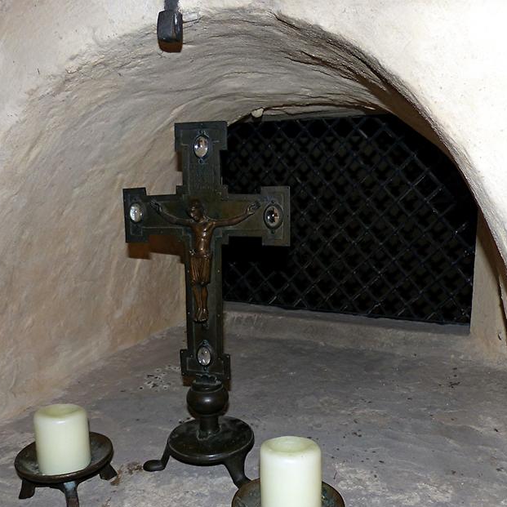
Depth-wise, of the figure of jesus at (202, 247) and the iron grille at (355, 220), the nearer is the figure of jesus.
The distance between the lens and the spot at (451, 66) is eighty-nine centimetres.
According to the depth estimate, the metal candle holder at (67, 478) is one hundred one centimetres from the camera.
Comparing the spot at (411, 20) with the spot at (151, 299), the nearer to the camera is the spot at (411, 20).
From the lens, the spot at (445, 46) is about eighty-nine centimetres away.
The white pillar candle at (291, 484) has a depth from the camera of ninety centimetres.
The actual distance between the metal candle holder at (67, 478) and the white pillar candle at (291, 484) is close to twenty-eight centimetres.
